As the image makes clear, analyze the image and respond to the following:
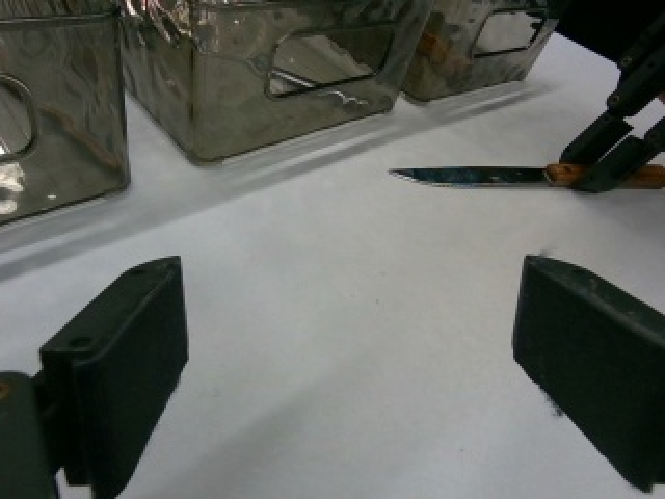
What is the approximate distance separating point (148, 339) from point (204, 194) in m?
0.14

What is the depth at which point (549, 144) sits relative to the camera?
0.33 meters

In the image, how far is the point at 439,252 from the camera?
0.718 ft

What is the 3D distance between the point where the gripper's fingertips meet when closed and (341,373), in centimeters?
6.1

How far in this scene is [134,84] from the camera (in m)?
0.23

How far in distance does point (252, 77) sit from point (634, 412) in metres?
0.18

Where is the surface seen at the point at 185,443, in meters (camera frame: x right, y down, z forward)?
(-0.044, 0.058, 0.133)

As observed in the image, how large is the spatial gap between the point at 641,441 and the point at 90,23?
0.17 m

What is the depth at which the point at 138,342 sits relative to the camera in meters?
0.07

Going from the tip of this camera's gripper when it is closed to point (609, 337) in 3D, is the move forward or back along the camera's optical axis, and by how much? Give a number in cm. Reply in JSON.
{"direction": "back", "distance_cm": 4.0}

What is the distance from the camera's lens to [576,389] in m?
0.08

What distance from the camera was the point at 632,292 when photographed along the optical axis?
0.23 m

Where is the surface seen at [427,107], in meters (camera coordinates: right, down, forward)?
(0.066, -0.100, 0.319)

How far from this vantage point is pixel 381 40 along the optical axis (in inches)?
9.58

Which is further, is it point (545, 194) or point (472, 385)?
point (545, 194)

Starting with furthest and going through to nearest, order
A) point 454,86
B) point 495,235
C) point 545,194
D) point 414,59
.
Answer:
point 454,86
point 414,59
point 545,194
point 495,235

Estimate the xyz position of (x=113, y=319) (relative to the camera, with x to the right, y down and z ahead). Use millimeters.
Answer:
(-34, 11, 68)

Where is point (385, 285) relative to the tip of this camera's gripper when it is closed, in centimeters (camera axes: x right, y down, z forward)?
(1.7, 0.8, 8.2)

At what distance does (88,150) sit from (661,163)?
1.278 ft

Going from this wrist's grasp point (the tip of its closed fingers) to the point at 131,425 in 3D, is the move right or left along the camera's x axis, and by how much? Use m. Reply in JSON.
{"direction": "left", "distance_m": 0.037}

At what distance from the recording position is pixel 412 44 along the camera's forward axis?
0.26 metres

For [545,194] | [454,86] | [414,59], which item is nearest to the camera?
[545,194]

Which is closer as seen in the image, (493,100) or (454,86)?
(454,86)

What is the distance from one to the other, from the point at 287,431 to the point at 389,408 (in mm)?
37

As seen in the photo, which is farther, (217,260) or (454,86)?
(454,86)

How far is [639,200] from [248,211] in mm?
257

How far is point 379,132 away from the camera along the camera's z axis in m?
0.28
